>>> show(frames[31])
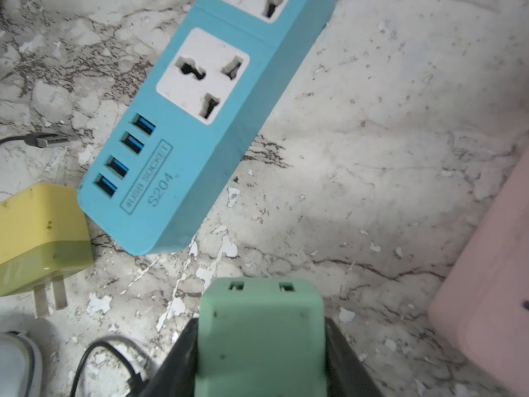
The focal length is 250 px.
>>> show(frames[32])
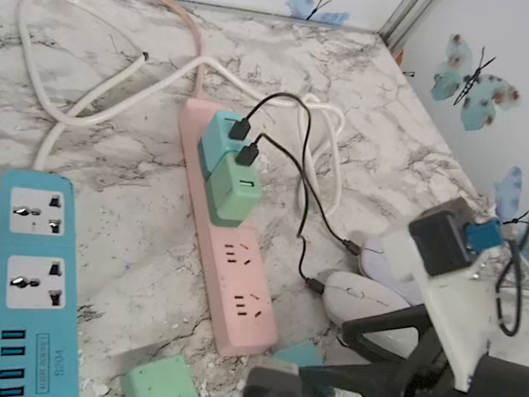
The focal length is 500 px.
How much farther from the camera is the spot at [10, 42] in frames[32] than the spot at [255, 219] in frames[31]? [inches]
12.5
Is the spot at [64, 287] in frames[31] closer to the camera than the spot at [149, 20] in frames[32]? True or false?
true
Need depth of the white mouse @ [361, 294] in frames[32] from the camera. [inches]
18.3
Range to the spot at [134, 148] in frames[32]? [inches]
17.8
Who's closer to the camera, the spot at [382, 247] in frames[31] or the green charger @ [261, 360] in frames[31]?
green charger @ [261, 360] in frames[31]
